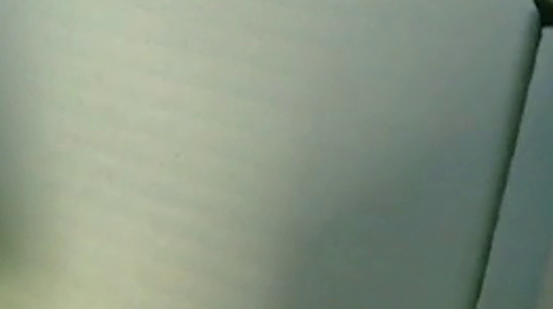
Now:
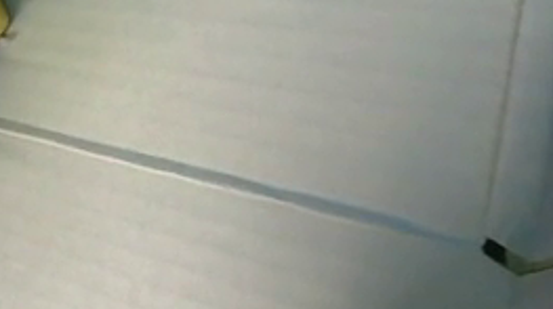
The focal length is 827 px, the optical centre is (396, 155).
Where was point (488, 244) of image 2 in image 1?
moved
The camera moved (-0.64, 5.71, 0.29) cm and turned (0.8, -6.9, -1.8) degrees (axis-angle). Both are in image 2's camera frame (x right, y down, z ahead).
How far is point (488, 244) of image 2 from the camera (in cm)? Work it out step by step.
Same point in image 1: it moved, so can't triangulate
Estimated depth ≈ 8.6 cm
